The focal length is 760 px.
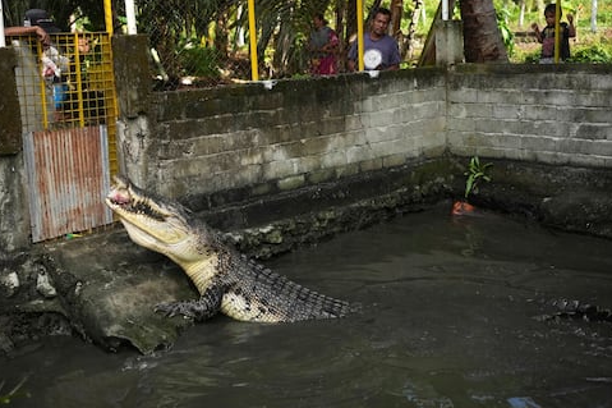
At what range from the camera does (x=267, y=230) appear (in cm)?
807

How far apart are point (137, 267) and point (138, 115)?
138 centimetres

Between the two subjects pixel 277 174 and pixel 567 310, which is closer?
pixel 567 310

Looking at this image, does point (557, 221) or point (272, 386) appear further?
point (557, 221)

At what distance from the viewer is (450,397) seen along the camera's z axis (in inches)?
202

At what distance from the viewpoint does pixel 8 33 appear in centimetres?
640

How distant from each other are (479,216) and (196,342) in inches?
182

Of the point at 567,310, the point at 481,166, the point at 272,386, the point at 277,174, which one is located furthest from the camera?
the point at 481,166

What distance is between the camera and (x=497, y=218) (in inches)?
370

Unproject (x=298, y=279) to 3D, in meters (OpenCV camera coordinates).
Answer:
(-0.08, 0.75, 7.62)

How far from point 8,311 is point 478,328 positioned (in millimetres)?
3854

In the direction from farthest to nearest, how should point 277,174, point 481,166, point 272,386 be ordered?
point 481,166 > point 277,174 > point 272,386

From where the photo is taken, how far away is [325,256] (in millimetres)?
8236

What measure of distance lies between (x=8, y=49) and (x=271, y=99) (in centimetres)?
283

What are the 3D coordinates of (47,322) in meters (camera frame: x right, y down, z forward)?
(-2.16, 0.99, 6.47)

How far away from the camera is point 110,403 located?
5.25 metres

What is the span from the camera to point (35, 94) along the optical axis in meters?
6.58

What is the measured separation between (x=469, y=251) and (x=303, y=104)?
2.45 meters

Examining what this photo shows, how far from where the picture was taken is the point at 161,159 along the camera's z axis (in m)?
7.21

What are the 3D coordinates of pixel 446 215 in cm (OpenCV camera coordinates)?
(179, 15, 959)

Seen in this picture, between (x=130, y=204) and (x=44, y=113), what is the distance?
1131 mm

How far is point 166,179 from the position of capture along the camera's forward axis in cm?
728
